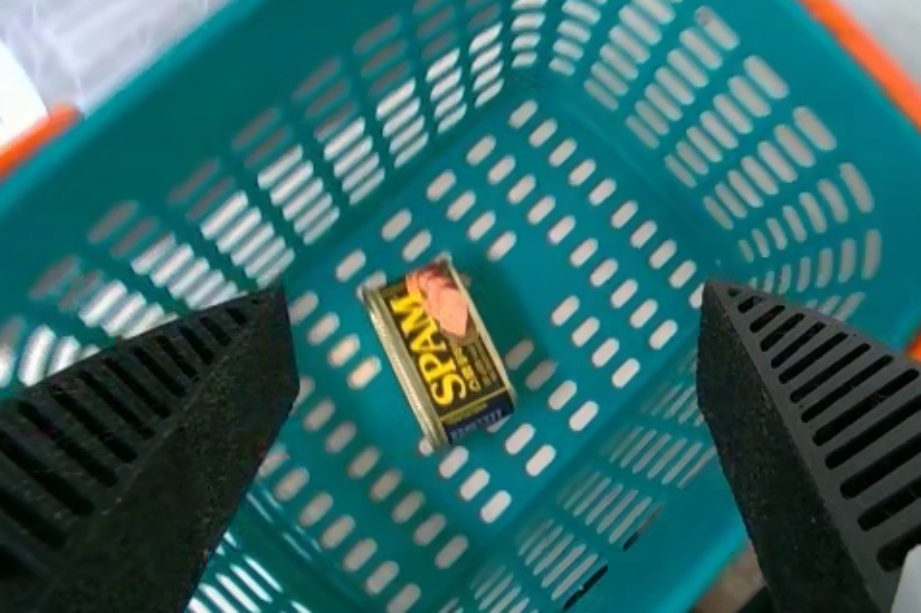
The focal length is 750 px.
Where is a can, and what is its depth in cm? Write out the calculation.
Position in the image: (445, 362)
Edge pixels: (405, 276), (477, 429)
Size in the image = sqrt((477 - 405)^2 + (429 - 276)^2) = 169 px
True size: about 9.0 cm
Depth = focal length * true size / size in the image = 750 * 9.0 / 169 = 39.9 cm
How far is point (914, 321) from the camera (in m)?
0.28
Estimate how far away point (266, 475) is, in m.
0.42
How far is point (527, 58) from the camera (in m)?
0.46
